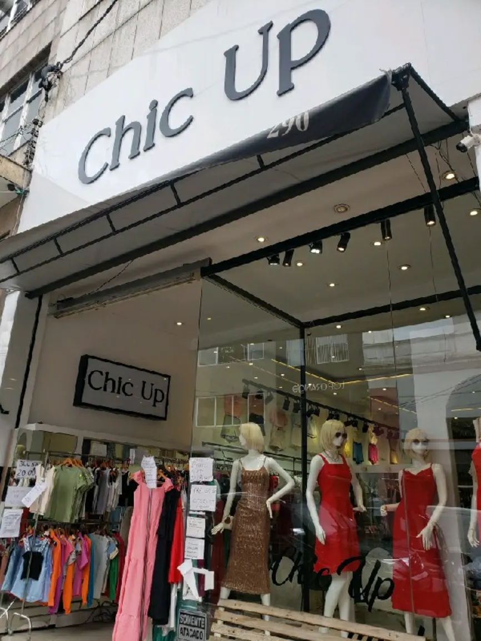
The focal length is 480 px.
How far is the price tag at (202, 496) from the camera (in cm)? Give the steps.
Endpoints: (202, 484), (202, 511)
Real span: about 24.3 cm
Span in pixels = 511 - 484 = 27 px
Distance = focal length * real span / span in pixels = 480 * 24.3 / 27 = 432.0 cm
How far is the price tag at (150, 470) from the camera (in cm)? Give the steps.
Endpoints: (149, 456), (149, 488)
Real span: about 29.4 cm
Span in pixels = 488 - 456 = 32 px
Distance = focal length * real span / span in pixels = 480 * 29.4 / 32 = 441.0 cm
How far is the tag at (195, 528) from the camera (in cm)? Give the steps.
Endpoints: (194, 515), (194, 538)
Real span: about 19.2 cm
Span in pixels = 538 - 515 = 23 px
Distance = focal length * real span / span in pixels = 480 * 19.2 / 23 = 400.7 cm
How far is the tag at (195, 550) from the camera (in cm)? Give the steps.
Endpoints: (194, 538), (194, 559)
Real span: about 18.7 cm
Span in pixels = 559 - 538 = 21 px
Distance = focal length * real span / span in pixels = 480 * 18.7 / 21 = 427.4 cm
